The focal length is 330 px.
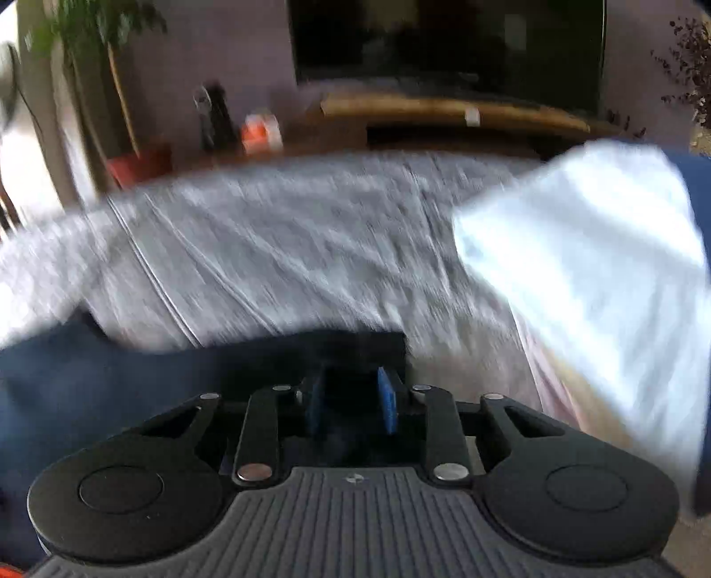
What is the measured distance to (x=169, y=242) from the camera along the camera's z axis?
0.333 metres

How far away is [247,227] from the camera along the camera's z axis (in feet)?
1.115

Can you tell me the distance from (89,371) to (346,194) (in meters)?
0.325

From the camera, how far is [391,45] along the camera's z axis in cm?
84.0

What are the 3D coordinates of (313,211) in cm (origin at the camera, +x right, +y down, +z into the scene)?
(-4.5, -9.4, 35.4)

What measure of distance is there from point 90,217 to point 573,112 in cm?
154.6

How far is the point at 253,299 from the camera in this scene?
254 mm

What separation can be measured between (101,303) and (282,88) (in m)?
1.226

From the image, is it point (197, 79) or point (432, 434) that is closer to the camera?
point (432, 434)

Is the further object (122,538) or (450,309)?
(450,309)

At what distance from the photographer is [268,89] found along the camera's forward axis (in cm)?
113.6

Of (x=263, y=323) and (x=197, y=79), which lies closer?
(x=263, y=323)

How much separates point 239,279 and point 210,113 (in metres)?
1.054

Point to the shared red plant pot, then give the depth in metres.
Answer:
[140, 162], 0.884 metres

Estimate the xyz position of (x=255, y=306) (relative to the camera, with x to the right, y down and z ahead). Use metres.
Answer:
(-0.076, 0.007, 0.247)

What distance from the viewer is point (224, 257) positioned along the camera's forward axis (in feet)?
0.986

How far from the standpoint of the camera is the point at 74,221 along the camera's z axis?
0.437 metres

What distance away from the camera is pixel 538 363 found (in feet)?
0.624
